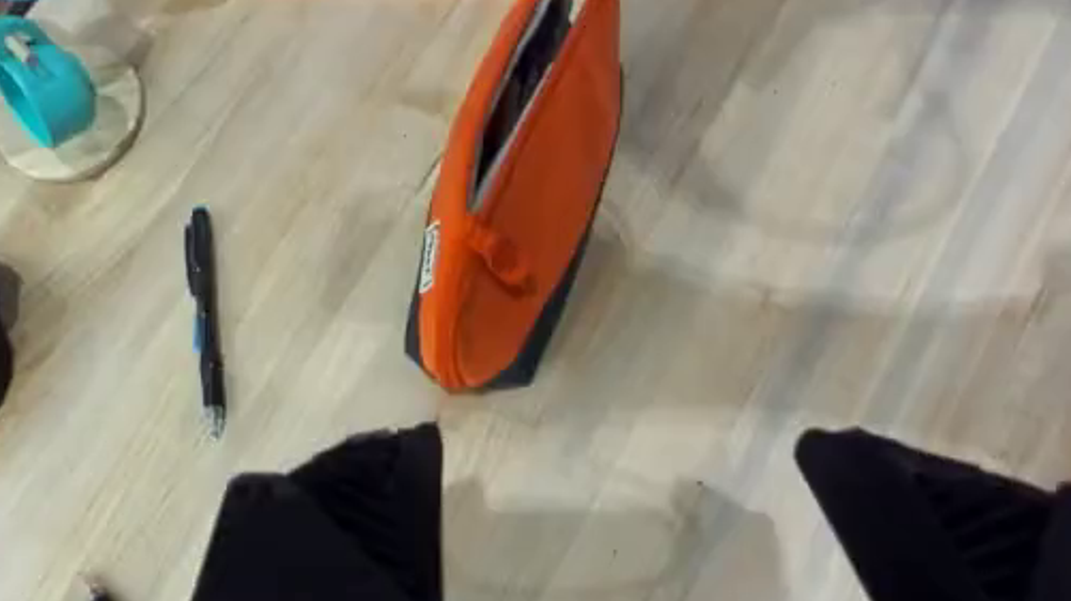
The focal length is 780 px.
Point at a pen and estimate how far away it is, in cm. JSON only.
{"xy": [199, 257], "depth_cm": 47.2}
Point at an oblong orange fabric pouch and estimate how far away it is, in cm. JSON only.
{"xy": [537, 122], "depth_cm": 36.9}
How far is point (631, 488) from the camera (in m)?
0.421
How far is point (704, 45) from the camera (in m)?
0.481
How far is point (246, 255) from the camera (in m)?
0.479
